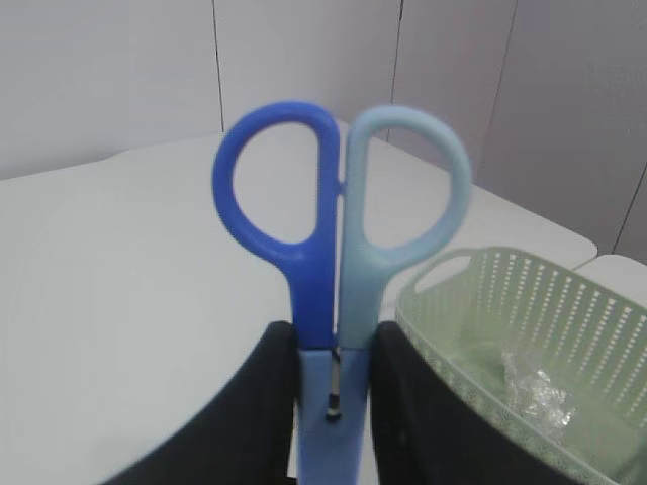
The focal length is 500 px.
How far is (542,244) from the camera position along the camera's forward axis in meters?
0.615

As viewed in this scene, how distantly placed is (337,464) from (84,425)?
0.325 m

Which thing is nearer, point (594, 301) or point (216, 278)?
point (594, 301)

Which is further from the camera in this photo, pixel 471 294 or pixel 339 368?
pixel 471 294

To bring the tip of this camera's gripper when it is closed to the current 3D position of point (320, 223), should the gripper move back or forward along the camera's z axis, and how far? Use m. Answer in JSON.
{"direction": "back", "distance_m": 0.019}

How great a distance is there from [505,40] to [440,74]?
221mm

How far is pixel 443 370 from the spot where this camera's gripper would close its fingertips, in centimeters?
22.0

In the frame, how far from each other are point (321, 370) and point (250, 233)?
35 millimetres

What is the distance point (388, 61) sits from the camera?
3.497ft

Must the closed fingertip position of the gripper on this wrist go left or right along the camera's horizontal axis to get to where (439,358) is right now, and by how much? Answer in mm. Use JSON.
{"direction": "right", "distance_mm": 71}

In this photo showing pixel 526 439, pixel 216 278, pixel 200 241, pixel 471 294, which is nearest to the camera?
pixel 526 439

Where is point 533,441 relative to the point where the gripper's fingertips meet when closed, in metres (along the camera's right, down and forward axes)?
(0.111, 0.085, 0.152)

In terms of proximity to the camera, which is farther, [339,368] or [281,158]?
[281,158]

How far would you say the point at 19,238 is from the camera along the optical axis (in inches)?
23.47

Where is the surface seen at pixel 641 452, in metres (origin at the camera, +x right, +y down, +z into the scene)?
(0.224, 0.160, 0.353)

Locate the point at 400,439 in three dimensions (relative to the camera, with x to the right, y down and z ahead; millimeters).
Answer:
(13, 35, 82)

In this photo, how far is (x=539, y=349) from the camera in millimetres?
436

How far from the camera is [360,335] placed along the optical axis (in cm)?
11.0

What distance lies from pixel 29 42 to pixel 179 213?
32.8cm

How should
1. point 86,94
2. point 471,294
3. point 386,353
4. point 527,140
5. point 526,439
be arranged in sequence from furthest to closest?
1. point 527,140
2. point 86,94
3. point 471,294
4. point 526,439
5. point 386,353

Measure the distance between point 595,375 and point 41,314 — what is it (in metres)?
0.494

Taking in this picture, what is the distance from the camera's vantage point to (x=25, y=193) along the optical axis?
695mm

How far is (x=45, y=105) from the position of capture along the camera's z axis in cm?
74.4

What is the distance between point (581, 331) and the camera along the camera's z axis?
0.406 m

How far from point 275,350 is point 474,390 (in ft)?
0.762

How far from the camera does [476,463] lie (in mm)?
66

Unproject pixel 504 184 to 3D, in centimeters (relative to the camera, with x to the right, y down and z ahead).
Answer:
(49.2, -11.2, 135.8)
